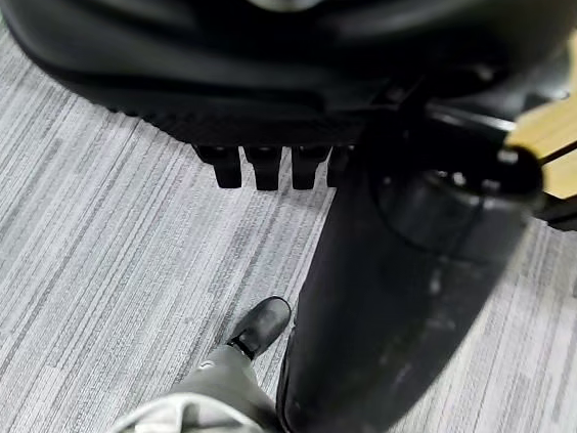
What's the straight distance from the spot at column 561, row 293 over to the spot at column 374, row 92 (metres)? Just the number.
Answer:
0.841
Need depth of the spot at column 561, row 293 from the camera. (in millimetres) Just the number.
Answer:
649
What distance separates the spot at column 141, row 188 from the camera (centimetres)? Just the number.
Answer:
63.9
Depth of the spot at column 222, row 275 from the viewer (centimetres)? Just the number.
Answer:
60.2
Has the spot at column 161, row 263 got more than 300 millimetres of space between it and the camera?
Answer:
Yes.
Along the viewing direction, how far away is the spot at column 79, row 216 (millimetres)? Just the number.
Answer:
619
